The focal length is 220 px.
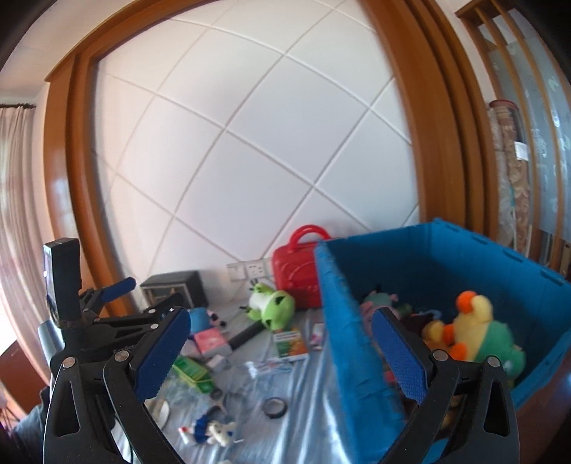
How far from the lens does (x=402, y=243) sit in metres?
0.592

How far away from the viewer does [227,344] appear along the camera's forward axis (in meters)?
0.618

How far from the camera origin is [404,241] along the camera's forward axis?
591mm

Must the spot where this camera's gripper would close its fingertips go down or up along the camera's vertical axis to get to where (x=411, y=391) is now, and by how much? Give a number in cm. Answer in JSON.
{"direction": "down", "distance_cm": 2.3}

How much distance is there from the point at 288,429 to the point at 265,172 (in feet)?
2.702

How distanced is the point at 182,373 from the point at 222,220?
0.597 meters

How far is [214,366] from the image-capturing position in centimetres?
54.4

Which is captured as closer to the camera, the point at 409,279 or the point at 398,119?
the point at 409,279

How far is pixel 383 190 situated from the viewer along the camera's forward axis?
82.0cm

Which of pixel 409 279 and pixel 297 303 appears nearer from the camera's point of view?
pixel 409 279

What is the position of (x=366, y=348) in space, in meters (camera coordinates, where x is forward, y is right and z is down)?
(0.199, 0.089, 0.110)

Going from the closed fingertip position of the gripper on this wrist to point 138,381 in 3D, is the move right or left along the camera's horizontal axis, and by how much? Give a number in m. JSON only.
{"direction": "left", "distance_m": 0.053}

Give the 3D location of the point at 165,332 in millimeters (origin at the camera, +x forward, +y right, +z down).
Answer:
(83, -52, 40)

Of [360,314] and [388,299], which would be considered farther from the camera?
[388,299]

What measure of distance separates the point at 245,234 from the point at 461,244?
76.7 centimetres

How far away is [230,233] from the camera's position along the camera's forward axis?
0.889m

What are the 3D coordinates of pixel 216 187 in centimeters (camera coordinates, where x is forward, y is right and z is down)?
(83.8, -25.9, -22.4)

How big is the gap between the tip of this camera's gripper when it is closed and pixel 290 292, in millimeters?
654

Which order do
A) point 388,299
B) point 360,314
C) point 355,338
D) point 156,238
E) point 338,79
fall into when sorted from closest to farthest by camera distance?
point 355,338, point 360,314, point 388,299, point 338,79, point 156,238

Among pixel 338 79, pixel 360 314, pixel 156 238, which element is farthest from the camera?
pixel 156 238

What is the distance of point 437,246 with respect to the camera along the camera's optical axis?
0.550 meters

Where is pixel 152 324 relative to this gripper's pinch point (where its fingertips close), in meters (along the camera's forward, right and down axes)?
(0.028, -0.112, 0.034)

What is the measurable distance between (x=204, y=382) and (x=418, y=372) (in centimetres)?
56.7

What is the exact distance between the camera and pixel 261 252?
2.981 feet

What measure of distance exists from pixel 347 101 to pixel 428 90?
1.188ft

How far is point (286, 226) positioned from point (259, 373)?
0.559 m

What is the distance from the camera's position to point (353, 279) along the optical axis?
0.620 metres
